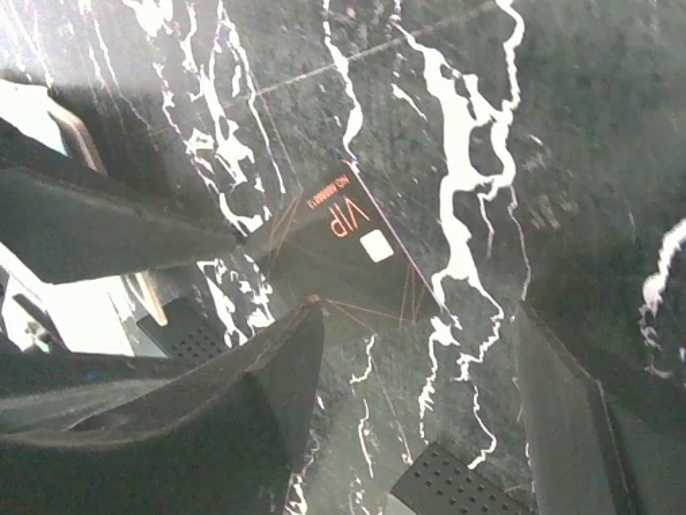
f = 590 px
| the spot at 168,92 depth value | 9 inches |
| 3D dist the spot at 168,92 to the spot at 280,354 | 6 inches |
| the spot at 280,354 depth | 4 inches |
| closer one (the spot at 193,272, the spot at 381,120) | The spot at 381,120 |
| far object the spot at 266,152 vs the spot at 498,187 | The spot at 266,152 |
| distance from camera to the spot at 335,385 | 10 inches |
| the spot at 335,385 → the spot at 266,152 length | 4 inches |
